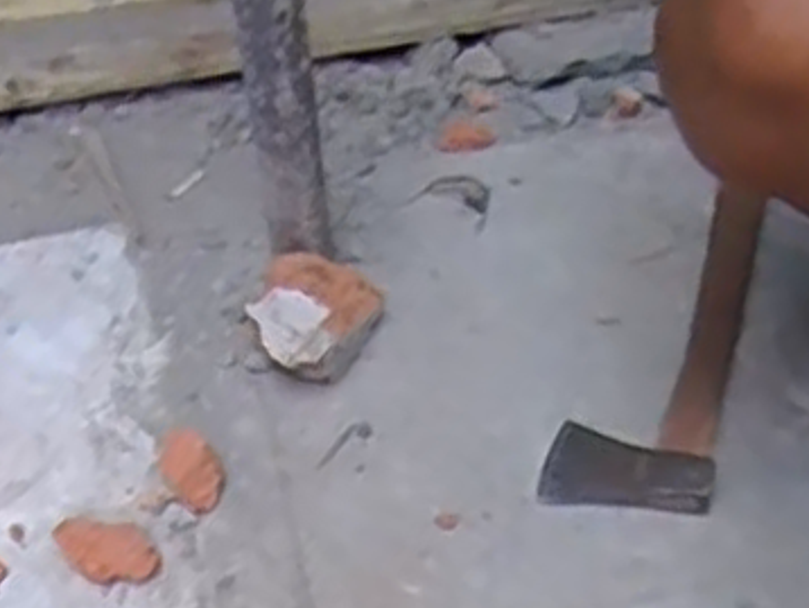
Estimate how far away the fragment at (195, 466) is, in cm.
83.1
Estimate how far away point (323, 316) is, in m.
0.86
